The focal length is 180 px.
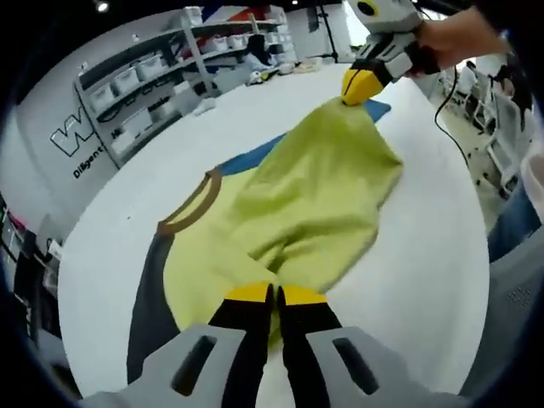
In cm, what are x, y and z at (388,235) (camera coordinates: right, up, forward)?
(11.4, -3.3, 15.6)

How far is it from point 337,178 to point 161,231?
257 mm

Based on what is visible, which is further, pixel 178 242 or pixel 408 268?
pixel 178 242

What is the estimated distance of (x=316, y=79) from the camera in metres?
0.731

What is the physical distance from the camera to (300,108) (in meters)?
0.443

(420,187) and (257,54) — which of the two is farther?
(257,54)

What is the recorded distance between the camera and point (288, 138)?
193 millimetres

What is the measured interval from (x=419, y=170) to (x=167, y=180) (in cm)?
48.1

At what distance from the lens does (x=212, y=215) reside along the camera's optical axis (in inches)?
9.06

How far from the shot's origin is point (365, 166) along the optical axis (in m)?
0.196

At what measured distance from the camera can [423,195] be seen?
17.2cm

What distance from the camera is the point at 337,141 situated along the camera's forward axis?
0.618 ft

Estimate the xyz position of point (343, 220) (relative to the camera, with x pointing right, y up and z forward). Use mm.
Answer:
(66, -17, 167)

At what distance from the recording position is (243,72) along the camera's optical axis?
4.065ft

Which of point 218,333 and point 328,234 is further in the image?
point 328,234

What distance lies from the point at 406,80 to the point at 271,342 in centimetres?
115.3

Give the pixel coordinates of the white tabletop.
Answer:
(425,280)

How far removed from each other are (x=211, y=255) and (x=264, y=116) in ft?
1.343
